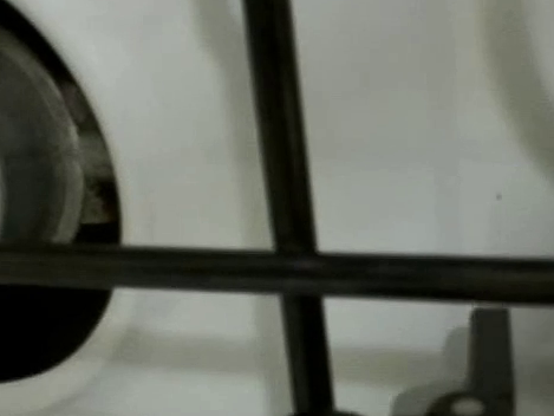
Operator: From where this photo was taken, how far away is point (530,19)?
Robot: Judging by eye, point (530,19) is 154 mm from the camera.
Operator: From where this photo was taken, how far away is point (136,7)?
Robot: Judging by eye, point (136,7) is 189 mm from the camera.
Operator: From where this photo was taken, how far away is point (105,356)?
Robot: Judging by eye, point (105,356) is 215 mm from the camera.
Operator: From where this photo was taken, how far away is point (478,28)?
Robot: Judging by eye, point (478,28) is 159 mm from the camera.
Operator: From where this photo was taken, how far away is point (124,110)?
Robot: Judging by eye, point (124,110) is 196 mm from the camera.
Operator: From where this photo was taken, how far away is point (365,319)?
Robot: Judging by eye, point (365,319) is 184 mm from the camera.
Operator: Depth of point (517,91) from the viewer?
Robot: Point (517,91) sits 158 mm from the camera.
